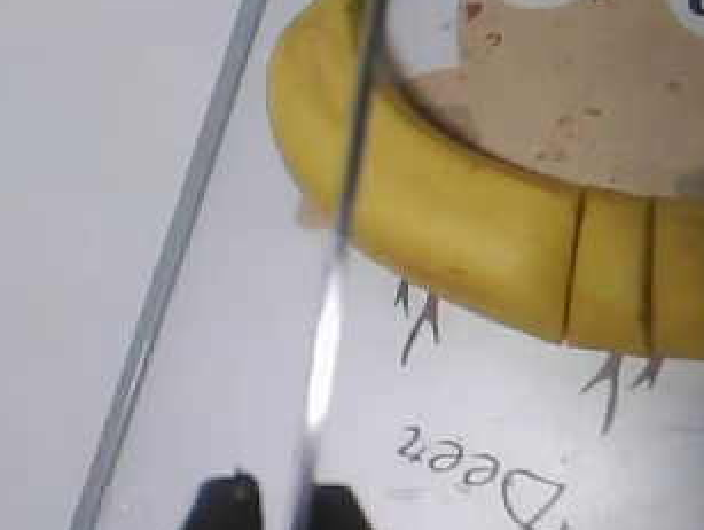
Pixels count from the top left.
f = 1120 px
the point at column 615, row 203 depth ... 10.0 inches
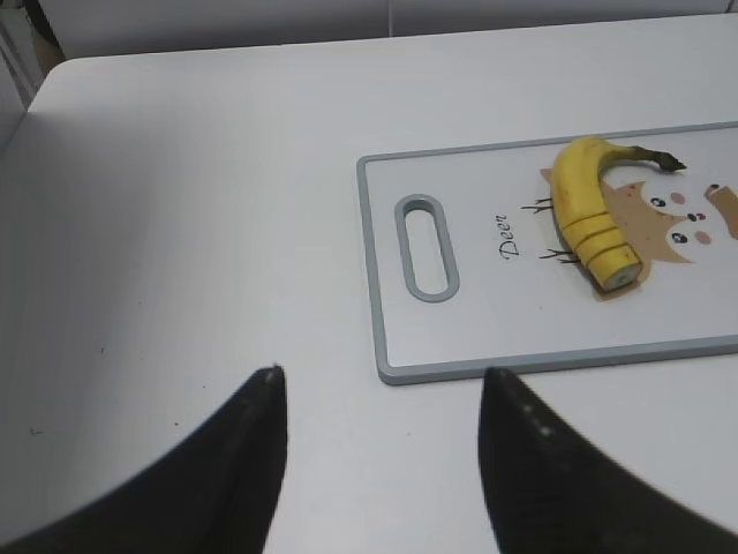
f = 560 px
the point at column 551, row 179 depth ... 18.3 inches
